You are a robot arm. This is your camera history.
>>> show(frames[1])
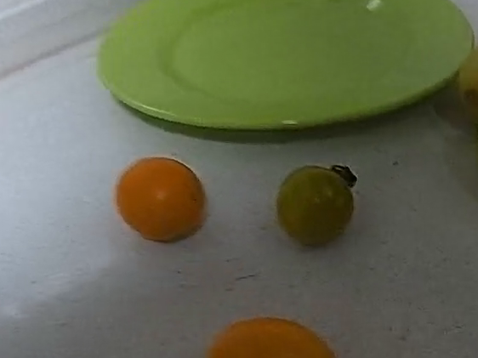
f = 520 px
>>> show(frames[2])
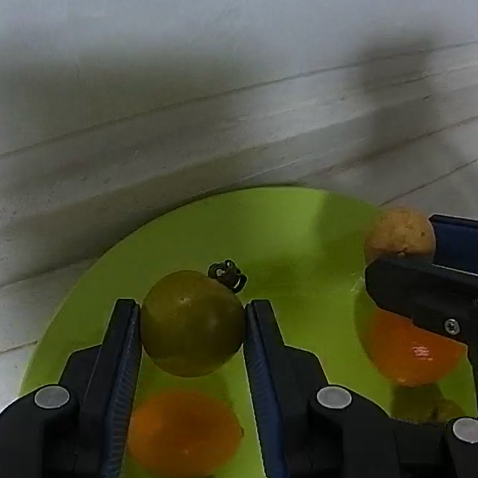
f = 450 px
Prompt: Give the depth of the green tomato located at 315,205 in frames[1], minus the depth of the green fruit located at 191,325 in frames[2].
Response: 0.074 metres

